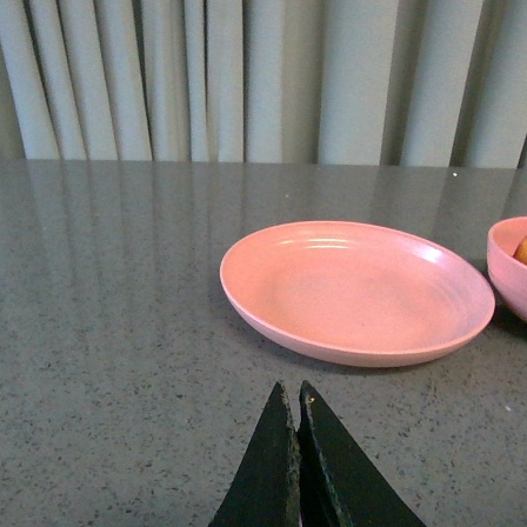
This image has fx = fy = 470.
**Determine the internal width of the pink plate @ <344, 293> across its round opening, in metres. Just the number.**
0.186

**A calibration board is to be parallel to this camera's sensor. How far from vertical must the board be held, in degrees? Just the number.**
27

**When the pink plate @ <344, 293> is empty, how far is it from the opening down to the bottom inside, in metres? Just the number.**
0.025

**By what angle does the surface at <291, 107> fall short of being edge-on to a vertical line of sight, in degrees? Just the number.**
1

